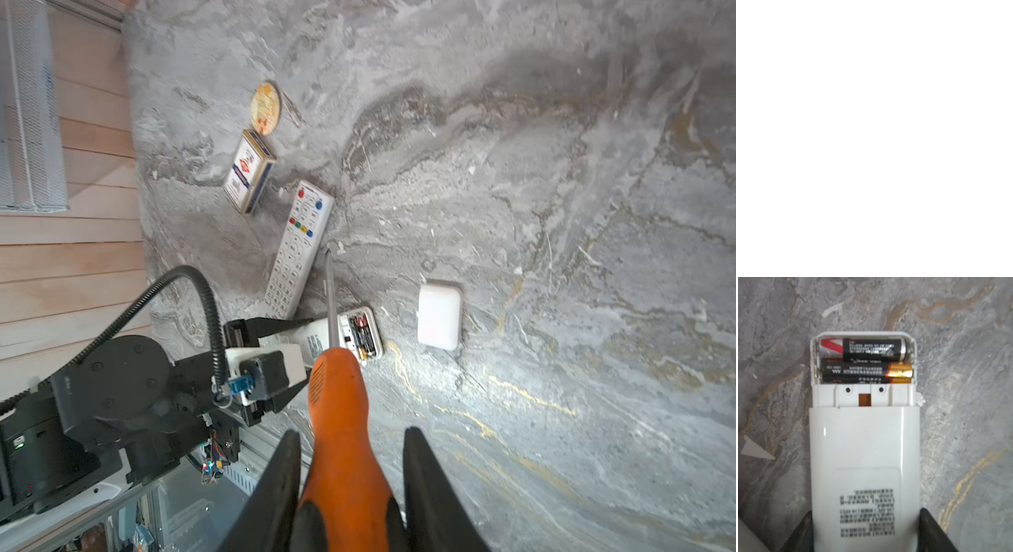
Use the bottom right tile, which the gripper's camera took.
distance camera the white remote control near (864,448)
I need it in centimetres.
I'd say 7.8 centimetres.
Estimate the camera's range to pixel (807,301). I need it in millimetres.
95 millimetres from the camera.
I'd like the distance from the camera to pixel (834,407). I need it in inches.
3.1 inches or so.
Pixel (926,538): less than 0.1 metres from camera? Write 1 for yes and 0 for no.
1
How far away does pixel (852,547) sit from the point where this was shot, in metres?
About 0.077 metres from the camera.
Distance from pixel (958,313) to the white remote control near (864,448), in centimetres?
Around 8.8 centimetres.
